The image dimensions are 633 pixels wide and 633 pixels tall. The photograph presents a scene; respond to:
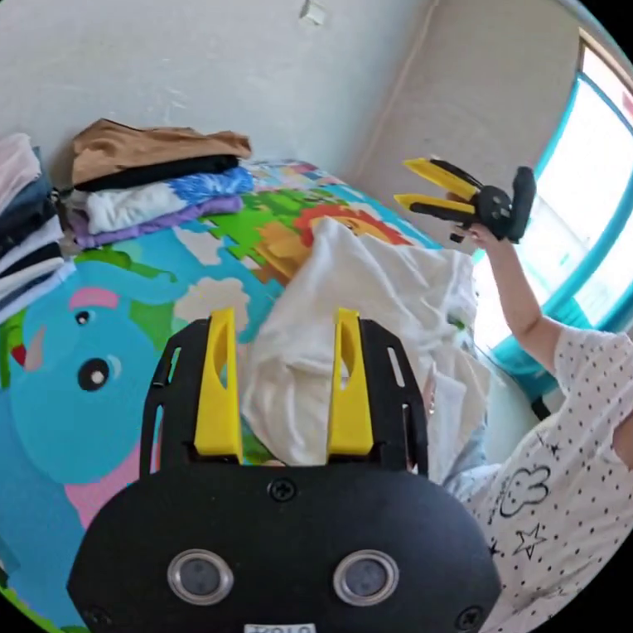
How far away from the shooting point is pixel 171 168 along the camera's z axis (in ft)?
1.253

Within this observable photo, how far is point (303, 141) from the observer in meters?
1.087

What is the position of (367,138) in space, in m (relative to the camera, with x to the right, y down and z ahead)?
(0.441, -1.381, 1.503)

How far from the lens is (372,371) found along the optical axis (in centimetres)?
8.7

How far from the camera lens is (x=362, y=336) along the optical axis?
0.101 meters

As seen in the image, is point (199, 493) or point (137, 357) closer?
point (199, 493)

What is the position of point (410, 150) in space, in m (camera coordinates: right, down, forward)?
(0.852, -1.399, 1.625)

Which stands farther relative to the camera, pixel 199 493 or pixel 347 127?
pixel 347 127

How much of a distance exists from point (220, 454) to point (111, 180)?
1.816 ft

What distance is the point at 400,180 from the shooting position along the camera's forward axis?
1.801 metres

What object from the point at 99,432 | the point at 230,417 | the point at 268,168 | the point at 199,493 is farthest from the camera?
the point at 268,168

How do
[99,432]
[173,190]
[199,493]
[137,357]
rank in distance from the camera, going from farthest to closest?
[173,190] → [137,357] → [99,432] → [199,493]

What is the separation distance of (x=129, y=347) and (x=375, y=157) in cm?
226.7

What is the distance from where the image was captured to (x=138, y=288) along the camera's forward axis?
1.138ft

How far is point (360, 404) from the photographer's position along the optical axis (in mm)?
75

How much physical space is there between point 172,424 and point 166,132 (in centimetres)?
73.6

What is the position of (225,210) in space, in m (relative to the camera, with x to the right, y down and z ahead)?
(-0.239, -0.284, 0.554)

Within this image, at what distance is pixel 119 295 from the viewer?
0.322m

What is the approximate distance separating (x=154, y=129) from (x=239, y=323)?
640 millimetres

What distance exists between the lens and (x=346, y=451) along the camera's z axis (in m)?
0.064

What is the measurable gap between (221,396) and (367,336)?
6.4 centimetres

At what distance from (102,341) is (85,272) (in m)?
0.183
